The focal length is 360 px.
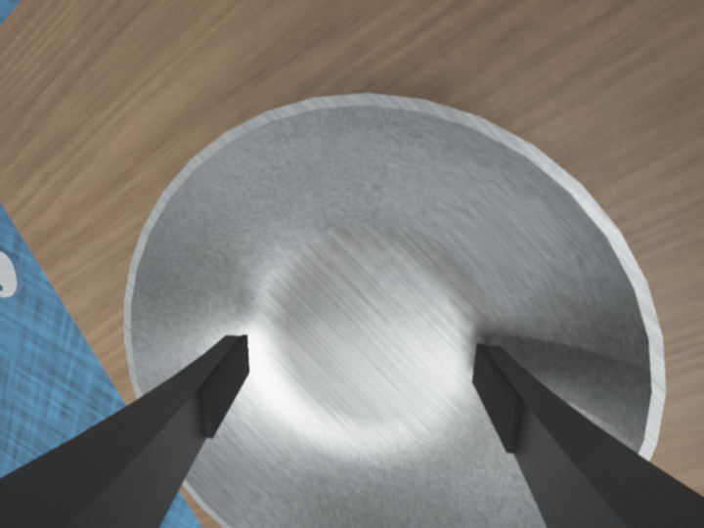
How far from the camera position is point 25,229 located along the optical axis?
0.608 ft

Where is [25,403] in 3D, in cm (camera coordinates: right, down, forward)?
(-19.5, 8.3, 21.6)

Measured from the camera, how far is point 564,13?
0.114 m

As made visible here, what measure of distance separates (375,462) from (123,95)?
191 millimetres

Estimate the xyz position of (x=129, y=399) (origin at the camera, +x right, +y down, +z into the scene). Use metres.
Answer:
(-0.118, 0.072, 0.191)

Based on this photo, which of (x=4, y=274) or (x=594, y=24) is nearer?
(x=594, y=24)

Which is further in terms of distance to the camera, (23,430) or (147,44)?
(23,430)

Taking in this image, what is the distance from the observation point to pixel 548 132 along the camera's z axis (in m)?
0.121

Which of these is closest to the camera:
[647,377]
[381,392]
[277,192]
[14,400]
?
[647,377]

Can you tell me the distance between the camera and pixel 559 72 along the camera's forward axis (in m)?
0.117

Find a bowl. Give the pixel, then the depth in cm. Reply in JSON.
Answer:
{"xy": [385, 312], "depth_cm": 14.3}

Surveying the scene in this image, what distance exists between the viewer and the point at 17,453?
22.7 centimetres

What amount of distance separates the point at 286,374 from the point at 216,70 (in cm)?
12.9

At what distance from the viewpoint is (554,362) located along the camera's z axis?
0.393 feet

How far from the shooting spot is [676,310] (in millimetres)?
123

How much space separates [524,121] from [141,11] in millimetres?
156

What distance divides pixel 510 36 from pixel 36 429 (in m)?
0.315

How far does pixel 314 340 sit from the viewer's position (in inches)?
6.04
